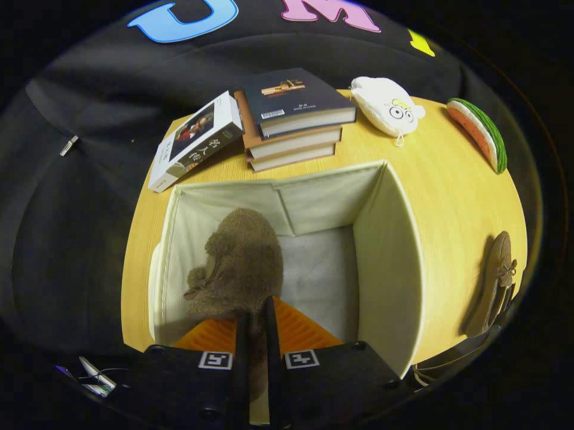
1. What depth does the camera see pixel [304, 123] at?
0.286 meters
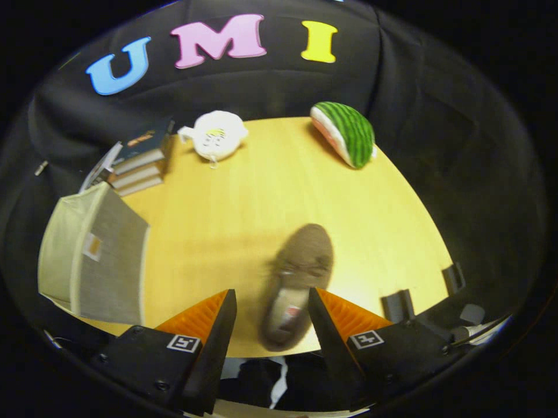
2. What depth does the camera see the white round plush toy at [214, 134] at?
0.457 meters
